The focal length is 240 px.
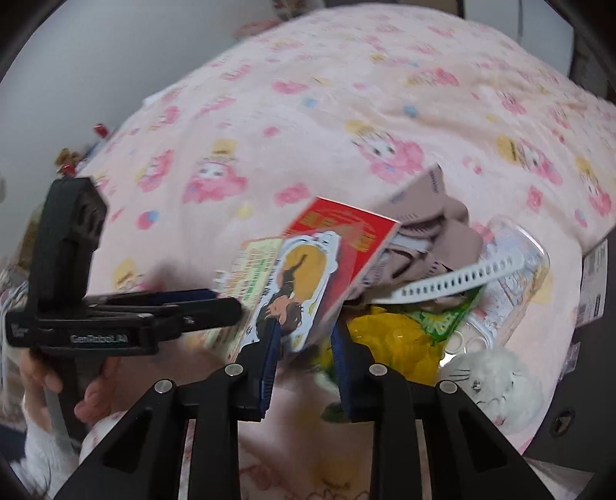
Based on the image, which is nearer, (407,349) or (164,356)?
(407,349)

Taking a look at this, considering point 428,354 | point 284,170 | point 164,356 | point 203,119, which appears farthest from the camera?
point 203,119

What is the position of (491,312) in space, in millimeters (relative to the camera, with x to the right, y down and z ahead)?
(132, 35, 127)

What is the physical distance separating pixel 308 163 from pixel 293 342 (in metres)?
0.167

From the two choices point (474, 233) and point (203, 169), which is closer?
point (474, 233)

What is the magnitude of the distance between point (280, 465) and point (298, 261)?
0.139 metres

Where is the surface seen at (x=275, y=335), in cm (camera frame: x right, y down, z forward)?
(-1.3, 3.1, 9.7)

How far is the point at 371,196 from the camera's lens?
19.0cm

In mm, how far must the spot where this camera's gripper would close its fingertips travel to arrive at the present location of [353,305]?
31

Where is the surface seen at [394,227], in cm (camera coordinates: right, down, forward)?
(5.8, -2.3, 14.5)

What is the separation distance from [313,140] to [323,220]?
10.9cm

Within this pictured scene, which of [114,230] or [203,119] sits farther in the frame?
[203,119]

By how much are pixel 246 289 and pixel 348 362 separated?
10.1 centimetres

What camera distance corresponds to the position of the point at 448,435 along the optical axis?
42 millimetres

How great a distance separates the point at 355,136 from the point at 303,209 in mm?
106

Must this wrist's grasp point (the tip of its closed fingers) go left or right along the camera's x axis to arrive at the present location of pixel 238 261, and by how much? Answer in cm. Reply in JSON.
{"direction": "left", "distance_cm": 5.6}

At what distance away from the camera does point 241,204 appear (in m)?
0.216

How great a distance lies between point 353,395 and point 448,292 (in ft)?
0.284

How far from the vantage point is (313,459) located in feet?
0.374

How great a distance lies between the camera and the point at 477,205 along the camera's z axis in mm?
167

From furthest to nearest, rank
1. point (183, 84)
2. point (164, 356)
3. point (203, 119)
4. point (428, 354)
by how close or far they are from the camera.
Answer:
point (183, 84)
point (203, 119)
point (164, 356)
point (428, 354)

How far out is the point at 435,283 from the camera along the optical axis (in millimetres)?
123

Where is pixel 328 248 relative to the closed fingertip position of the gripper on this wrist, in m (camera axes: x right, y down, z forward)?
(0.012, -0.045, 0.012)

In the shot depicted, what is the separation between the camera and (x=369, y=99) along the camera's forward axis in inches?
9.73

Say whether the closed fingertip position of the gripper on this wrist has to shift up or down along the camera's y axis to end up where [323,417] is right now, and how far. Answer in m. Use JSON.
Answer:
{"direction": "down", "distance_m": 0.060}

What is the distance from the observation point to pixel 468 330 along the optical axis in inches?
5.07

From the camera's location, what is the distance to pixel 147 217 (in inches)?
9.55
